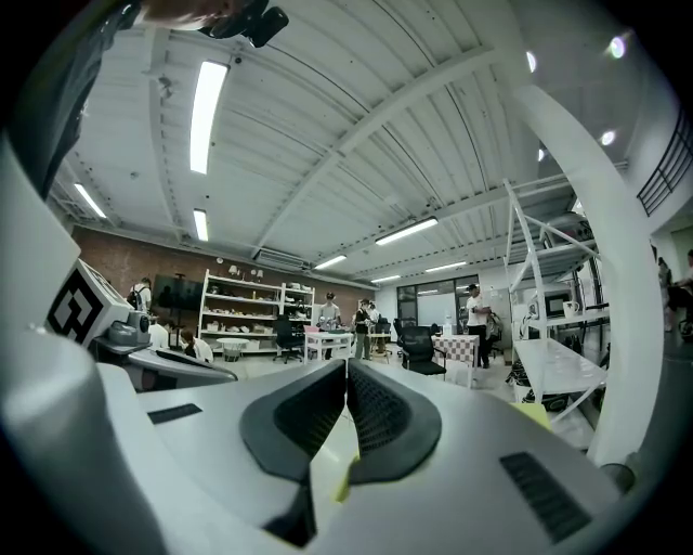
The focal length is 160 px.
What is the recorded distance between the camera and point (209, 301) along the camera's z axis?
3391 millimetres

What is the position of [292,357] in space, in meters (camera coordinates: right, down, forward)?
(-1.369, 1.931, 3.715)

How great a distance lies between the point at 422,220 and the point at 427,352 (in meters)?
1.96

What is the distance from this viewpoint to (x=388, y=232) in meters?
3.25

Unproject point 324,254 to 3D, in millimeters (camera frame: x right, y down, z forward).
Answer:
(-681, -706, 4585)

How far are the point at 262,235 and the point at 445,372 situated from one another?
419.0 cm

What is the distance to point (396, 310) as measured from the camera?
528.3 cm

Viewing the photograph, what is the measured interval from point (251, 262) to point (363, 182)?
3908mm

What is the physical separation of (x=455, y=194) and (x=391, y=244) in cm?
193.0

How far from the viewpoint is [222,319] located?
3.45 m

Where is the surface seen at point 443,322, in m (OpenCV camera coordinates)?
(2.996, 1.368, 4.655)

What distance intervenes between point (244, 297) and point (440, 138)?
5.00m

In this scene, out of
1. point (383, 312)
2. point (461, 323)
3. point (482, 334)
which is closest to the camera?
point (482, 334)

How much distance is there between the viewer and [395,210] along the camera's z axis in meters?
2.61

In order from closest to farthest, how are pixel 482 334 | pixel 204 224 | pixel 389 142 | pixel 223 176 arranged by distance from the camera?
pixel 389 142
pixel 223 176
pixel 204 224
pixel 482 334

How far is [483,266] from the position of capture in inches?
164.02

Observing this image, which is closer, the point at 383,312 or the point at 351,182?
the point at 351,182

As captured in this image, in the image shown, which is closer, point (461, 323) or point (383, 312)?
point (461, 323)

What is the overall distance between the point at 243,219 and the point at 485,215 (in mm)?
4599

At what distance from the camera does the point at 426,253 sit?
4.27 m

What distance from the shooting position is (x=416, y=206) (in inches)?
96.64

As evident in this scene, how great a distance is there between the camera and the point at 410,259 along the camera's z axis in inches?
186.46

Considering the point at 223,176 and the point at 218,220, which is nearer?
the point at 223,176
